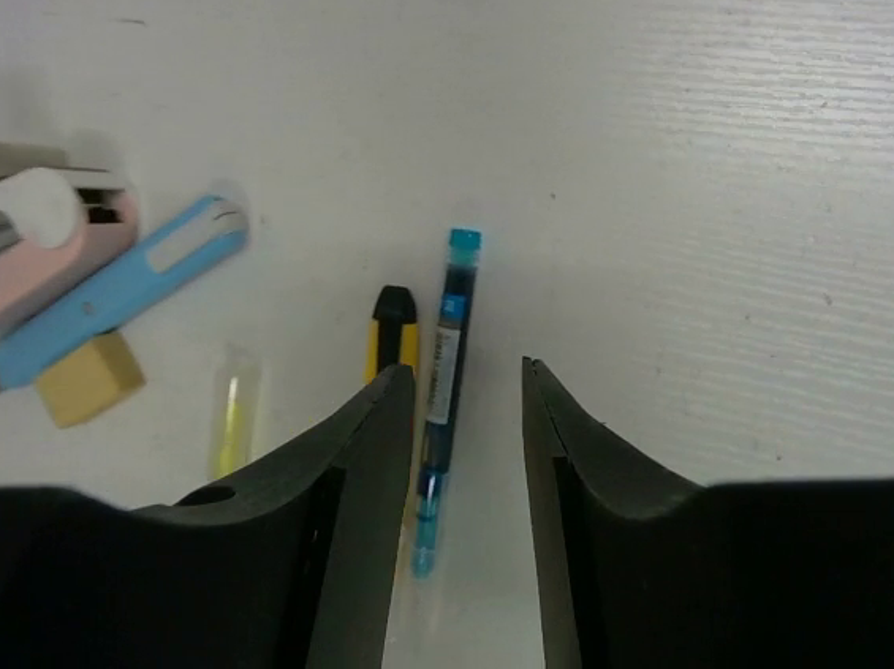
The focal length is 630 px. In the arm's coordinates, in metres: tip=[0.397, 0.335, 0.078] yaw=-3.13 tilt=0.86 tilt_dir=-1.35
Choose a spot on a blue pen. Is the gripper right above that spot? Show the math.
Blue pen: at (465, 242)
Going straight down, the gripper lands at: (506, 350)
Offset right in the picture ~ -0.011 m
Offset up in the picture ~ 0.033 m
Picture right, in the arm's axes = (cos(yaw), sin(yaw)) = (cos(-3.13), sin(-3.13)) = (-1.000, -0.012)
Picture up, in the arm's axes = (-sin(yaw), cos(yaw)) = (0.012, -1.000)
Move = offset right * picture right + offset up * picture up = -0.011 * (-1.000, -0.012) + 0.033 * (0.012, -1.000) = (0.011, -0.033) m
Target = tip + move = (0.397, 0.335) + (0.011, -0.033) = (0.408, 0.302) m
Distance to move = sqrt(0.011**2 + (-0.033)**2) = 0.035 m
Lined up (within 0.02 m)? 0.035 >= 0.02, so no
